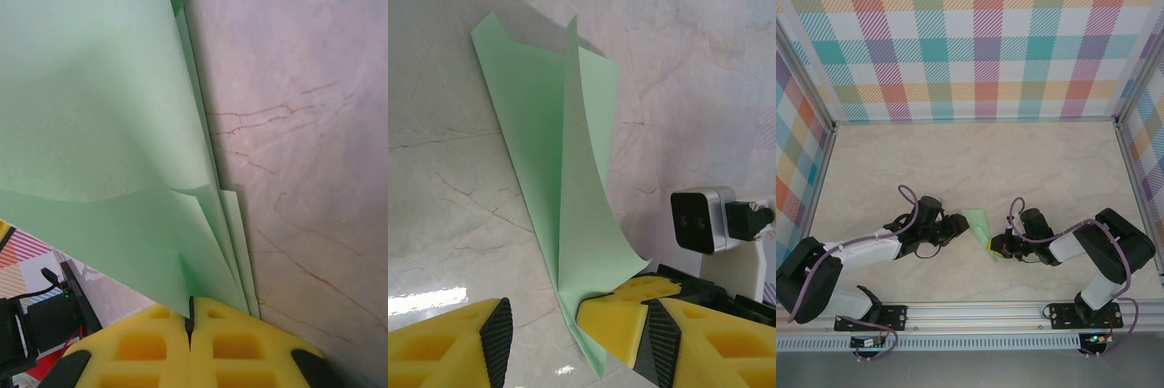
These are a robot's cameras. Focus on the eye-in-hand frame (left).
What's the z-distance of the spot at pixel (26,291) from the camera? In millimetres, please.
679 mm.
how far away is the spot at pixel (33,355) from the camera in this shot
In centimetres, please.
36.9 cm.
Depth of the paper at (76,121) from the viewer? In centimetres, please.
7.8 cm.
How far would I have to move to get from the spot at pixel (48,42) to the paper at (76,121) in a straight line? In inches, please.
0.9 in.
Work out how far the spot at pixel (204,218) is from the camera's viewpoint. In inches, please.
3.0 in.
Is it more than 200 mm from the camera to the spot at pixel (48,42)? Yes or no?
No.
